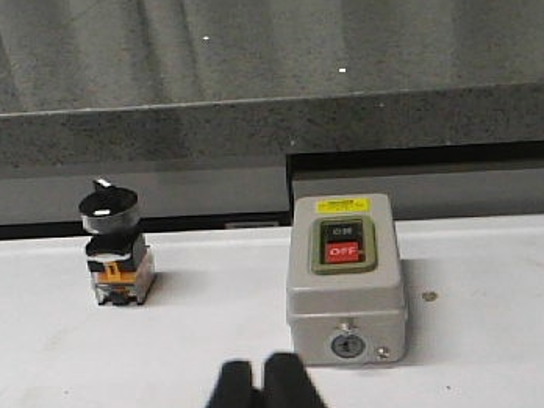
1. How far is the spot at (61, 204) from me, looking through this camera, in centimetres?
54.5 cm.
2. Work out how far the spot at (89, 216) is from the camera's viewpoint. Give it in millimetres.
440 mm.
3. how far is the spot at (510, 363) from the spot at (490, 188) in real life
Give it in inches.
6.2 in.
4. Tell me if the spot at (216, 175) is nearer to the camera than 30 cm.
No.
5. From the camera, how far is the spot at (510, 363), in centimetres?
38.8 cm.
